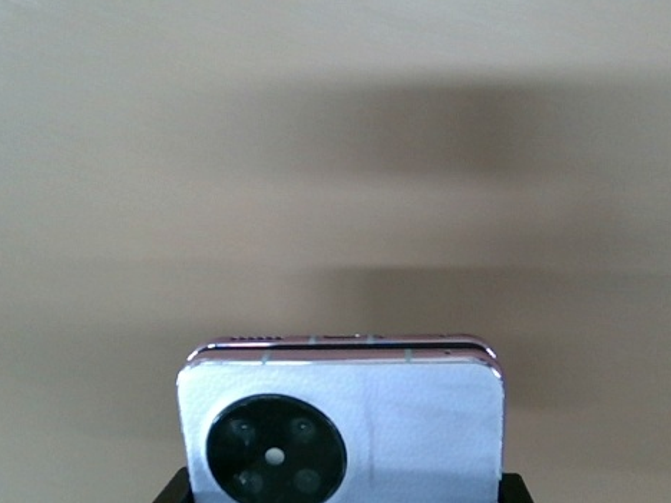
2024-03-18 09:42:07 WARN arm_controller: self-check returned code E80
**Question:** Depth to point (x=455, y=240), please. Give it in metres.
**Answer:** 0.207 m.

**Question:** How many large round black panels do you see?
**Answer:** Just one.

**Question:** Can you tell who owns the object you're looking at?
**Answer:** No, I can't tell that.

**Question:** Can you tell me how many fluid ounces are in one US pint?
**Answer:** There are 16 US fluid ounces in one US pint.

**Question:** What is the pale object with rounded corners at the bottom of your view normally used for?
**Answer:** Making calls and taking photos.

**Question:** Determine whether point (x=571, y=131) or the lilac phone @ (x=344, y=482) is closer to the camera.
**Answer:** The lilac phone @ (x=344, y=482).

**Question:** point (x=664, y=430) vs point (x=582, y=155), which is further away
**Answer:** Point (x=664, y=430).

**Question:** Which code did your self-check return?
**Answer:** E80

